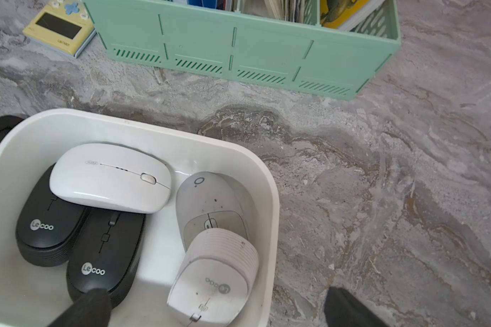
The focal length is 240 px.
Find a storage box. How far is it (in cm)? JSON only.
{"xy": [8, 296], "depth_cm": 19.3}
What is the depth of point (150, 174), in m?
0.241
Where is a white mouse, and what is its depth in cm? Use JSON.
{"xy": [103, 175], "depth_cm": 22.5}
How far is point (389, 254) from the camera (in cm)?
25.5
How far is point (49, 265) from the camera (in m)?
0.220
